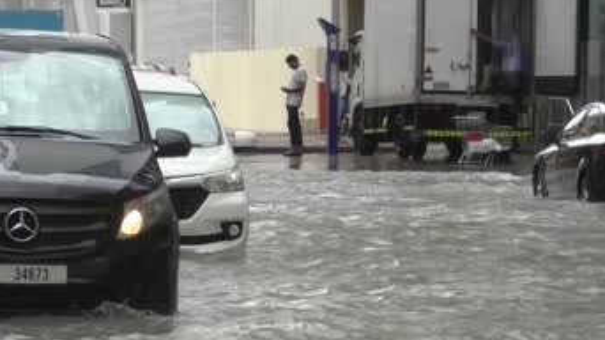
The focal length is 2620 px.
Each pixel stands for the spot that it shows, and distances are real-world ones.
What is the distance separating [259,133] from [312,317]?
47.8 m

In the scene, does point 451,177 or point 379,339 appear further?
point 451,177

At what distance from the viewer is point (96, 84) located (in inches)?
636

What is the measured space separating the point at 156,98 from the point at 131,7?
5369 centimetres

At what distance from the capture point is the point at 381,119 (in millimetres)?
47449

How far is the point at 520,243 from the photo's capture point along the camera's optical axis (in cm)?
2293

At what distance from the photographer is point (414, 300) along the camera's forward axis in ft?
55.9

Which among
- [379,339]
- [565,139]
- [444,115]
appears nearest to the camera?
[379,339]

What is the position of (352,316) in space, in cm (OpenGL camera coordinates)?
(31, -89, -1594)

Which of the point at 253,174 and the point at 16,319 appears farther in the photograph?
the point at 253,174

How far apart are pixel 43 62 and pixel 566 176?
49.9ft

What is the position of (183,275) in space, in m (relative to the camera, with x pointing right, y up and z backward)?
(-0.84, -0.74, -18.55)

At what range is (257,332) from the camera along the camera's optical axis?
1479cm

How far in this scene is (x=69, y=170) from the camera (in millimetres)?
14710

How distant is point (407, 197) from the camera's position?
31.4 m

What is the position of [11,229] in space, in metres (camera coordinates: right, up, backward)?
(-1.58, -0.32, -14.33)

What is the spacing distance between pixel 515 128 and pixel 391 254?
23.5 meters

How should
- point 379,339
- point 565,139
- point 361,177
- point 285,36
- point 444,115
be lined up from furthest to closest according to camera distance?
point 285,36
point 444,115
point 361,177
point 565,139
point 379,339

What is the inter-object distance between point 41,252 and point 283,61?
51.4m

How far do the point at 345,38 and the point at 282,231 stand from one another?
41767mm

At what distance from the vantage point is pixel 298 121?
47.0m

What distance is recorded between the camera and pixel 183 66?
77.7 meters

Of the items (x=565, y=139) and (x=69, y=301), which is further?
(x=565, y=139)
